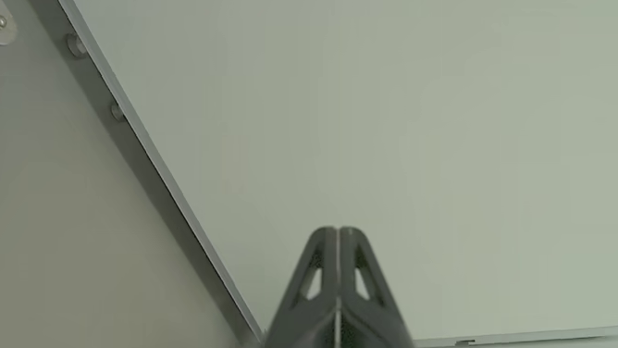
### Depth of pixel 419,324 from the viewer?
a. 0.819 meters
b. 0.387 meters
a

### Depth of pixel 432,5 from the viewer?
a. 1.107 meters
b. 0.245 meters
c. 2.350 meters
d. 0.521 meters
d

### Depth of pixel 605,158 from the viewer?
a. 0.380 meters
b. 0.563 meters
b

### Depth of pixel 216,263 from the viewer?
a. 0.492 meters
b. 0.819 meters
b

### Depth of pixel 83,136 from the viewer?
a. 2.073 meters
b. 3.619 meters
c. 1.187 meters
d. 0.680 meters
d

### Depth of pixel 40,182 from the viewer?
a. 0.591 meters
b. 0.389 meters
a

